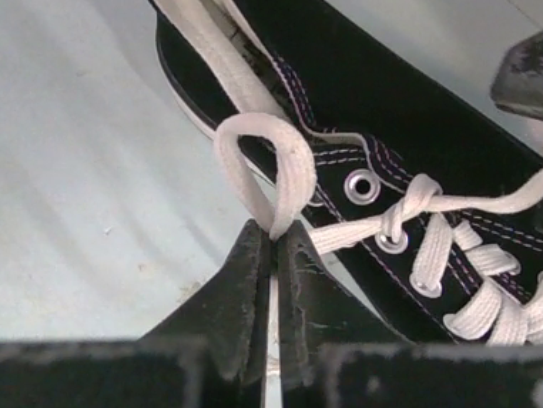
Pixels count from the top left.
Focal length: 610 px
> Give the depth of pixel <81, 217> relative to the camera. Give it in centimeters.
About 24.6 centimeters
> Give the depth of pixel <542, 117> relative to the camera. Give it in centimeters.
About 11.3 centimeters
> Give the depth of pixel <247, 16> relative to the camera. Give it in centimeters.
About 18.4 centimeters
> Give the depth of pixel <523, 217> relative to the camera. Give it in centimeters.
About 19.3 centimeters
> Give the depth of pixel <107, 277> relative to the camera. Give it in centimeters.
About 24.4 centimeters
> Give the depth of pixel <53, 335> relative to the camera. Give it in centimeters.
About 24.5 centimeters
